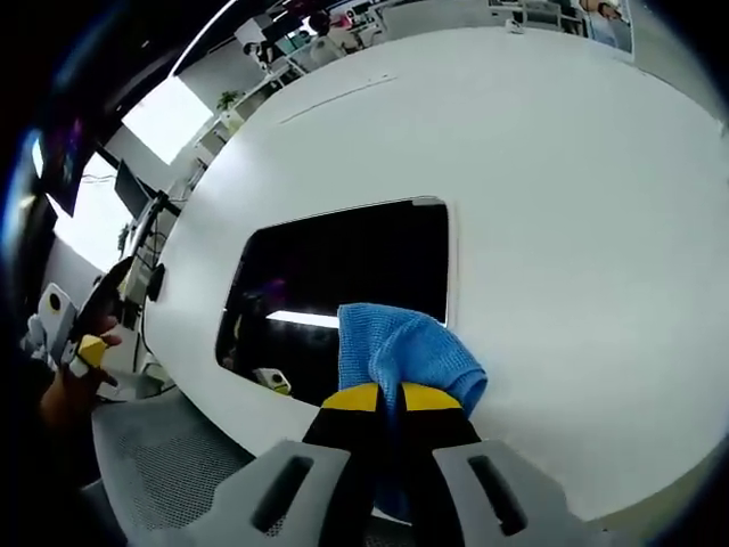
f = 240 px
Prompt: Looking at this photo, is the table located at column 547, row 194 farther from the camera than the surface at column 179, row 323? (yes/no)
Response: No

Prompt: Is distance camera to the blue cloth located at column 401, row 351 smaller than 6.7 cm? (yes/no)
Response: No

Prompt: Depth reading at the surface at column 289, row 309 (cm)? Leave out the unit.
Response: 19

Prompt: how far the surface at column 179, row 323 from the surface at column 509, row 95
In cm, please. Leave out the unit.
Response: 58

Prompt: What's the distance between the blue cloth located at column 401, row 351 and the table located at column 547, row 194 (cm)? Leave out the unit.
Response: 16

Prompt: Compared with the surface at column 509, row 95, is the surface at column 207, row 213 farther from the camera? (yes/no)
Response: Yes

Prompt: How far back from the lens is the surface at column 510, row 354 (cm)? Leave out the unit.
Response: 11

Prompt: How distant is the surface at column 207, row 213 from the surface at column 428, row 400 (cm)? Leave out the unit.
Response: 52

